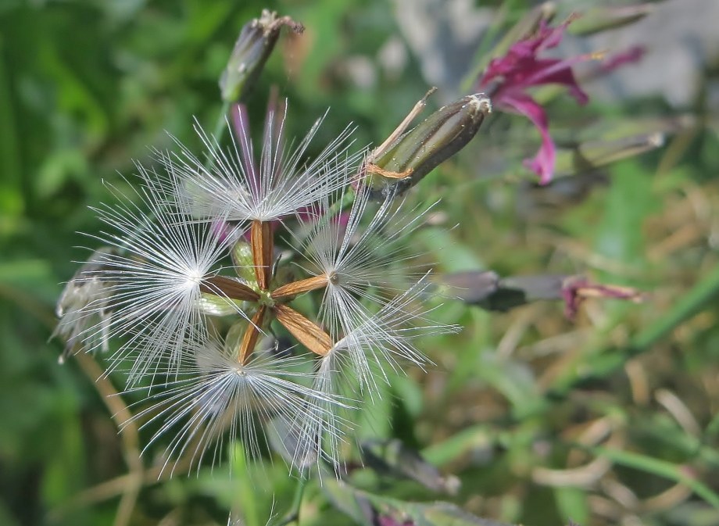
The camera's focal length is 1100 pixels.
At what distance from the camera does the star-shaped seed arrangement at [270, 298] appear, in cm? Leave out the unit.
7.0

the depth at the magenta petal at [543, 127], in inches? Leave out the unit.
3.1

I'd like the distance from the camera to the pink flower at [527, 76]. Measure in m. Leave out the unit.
0.080

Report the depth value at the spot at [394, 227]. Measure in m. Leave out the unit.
0.071

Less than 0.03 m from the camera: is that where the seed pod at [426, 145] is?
no

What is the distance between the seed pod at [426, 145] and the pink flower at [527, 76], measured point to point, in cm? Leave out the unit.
1.6

